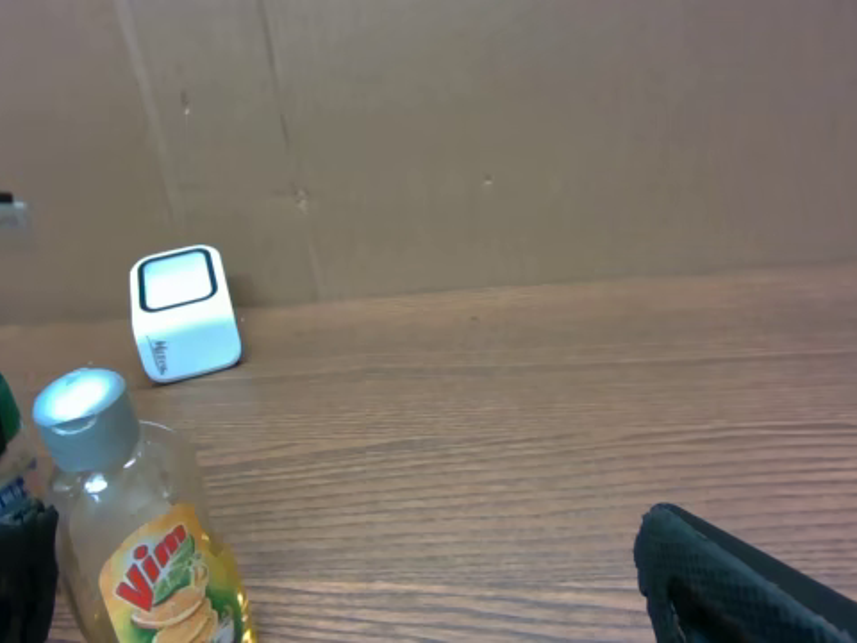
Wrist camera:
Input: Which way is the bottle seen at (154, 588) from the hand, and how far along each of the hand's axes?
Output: left 3.1 inches / down 4.4 inches / forward 3.2 inches
